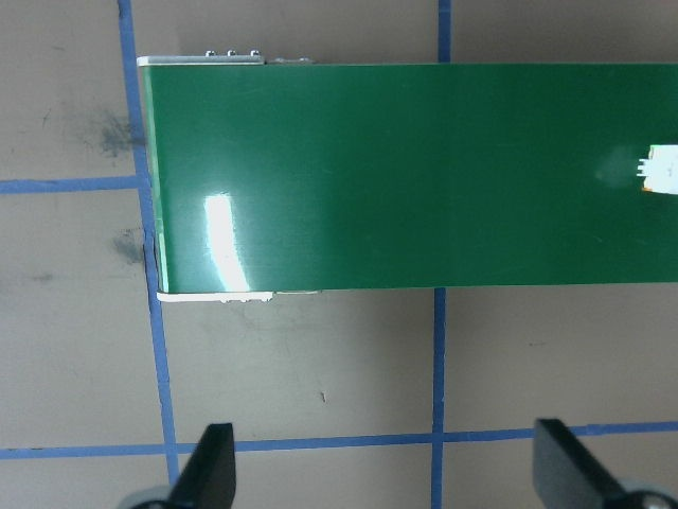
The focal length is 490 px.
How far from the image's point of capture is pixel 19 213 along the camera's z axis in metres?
0.396

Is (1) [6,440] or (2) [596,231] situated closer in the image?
(2) [596,231]

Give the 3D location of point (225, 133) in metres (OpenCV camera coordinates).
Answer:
(-0.080, -0.079, 0.325)

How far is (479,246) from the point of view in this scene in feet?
1.134

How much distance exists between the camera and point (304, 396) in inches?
17.18

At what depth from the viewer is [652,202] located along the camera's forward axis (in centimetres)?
34.6

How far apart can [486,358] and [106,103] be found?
381 mm

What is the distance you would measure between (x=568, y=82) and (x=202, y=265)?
0.278 m

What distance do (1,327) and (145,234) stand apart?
0.150 m

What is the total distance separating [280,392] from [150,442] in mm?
126

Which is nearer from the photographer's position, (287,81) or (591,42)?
(287,81)

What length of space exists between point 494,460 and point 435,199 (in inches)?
10.62

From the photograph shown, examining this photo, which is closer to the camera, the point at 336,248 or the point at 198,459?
the point at 198,459

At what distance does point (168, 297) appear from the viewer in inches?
13.57

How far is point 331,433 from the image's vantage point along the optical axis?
0.444m

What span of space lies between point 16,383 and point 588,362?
50.6 centimetres

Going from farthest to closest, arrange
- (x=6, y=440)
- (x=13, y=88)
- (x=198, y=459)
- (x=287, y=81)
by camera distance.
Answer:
(x=6, y=440) > (x=13, y=88) > (x=287, y=81) > (x=198, y=459)

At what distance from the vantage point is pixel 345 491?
0.457 metres

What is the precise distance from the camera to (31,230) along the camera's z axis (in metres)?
0.399

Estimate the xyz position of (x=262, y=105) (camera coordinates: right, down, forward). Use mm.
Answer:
(-54, -96, 322)

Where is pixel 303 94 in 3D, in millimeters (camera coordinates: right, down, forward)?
(-27, -103, 322)

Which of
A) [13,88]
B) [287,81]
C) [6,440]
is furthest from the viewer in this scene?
[6,440]

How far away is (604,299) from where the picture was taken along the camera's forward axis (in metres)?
0.429
